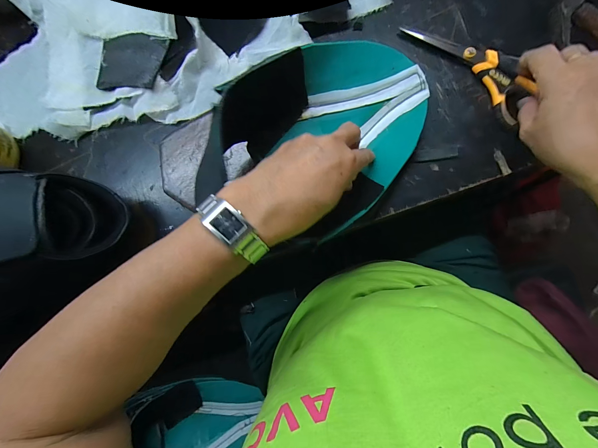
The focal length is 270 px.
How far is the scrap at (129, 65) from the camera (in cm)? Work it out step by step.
Edge pixels: (97, 87), (170, 41)
True size ≈ 11.1 cm
Size in the image = √((170 - 97)² + (87 - 41)²) = 86 px
Distance = focal length × true size / size in the image = 270 × 11.1 / 86 = 34.8 cm
